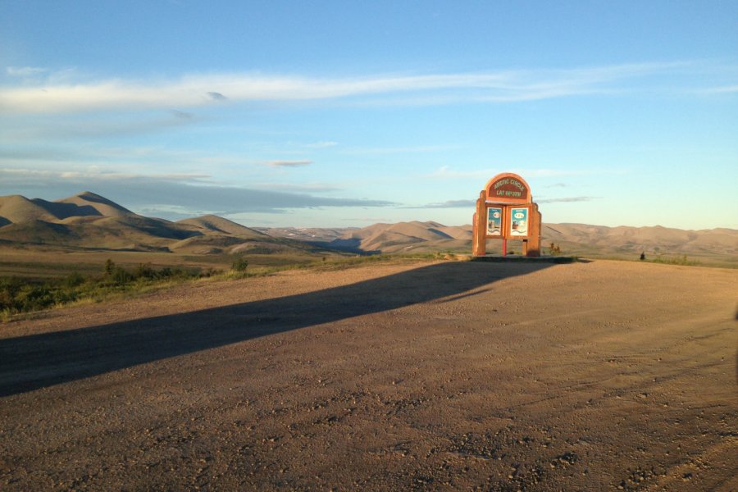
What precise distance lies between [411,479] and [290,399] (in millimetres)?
2339

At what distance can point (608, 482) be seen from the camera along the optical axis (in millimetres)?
4496

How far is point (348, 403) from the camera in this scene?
6.37 metres

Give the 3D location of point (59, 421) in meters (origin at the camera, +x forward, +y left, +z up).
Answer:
(5.98, 3.25, -1.84)

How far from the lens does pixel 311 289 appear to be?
1762cm

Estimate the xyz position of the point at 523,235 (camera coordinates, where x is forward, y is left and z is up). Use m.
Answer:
(27.25, -7.40, 0.49)

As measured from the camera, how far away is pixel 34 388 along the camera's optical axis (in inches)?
287

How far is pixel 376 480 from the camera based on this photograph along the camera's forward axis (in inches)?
180

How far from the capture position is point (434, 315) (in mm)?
12648

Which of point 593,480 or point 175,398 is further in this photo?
point 175,398

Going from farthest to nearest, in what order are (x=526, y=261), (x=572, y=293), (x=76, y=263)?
(x=76, y=263) → (x=526, y=261) → (x=572, y=293)

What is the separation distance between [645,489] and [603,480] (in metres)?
0.31

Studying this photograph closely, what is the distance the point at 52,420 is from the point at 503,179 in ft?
78.7

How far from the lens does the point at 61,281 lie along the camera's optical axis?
99.9ft

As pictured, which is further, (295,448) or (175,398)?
(175,398)

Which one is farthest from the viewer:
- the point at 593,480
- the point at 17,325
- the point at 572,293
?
the point at 572,293

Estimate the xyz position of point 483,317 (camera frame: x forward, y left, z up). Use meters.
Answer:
(12.15, -2.44, -1.53)

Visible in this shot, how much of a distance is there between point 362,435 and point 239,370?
310 cm

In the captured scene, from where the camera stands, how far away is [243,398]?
21.8 feet

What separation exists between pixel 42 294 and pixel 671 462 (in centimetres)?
2400

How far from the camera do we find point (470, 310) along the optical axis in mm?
13188

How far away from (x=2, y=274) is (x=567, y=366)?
2345 inches

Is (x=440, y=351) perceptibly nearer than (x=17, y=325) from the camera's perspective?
Yes
